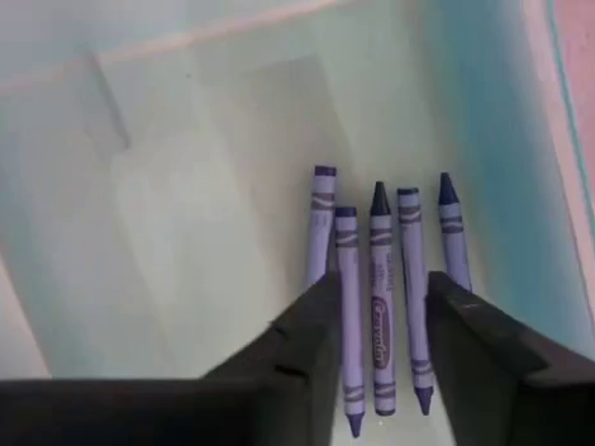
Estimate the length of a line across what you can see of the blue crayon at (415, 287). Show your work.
Real span ≈ 9.2 cm
Endpoints: (408, 190), (425, 414)
Span in the image = sqrt((425 - 408)^2 + (414 - 190)^2) = 225 px
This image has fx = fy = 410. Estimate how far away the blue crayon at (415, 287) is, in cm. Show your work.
Distance = focal length * real span / span in the image = 410 * 9.2 / 225 = 16.8 cm
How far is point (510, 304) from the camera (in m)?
0.17
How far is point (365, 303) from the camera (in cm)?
16.4
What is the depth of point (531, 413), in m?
0.06
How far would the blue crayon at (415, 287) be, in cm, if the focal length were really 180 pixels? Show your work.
Distance = focal length * real span / span in the image = 180 * 9.2 / 225 = 7.4 cm
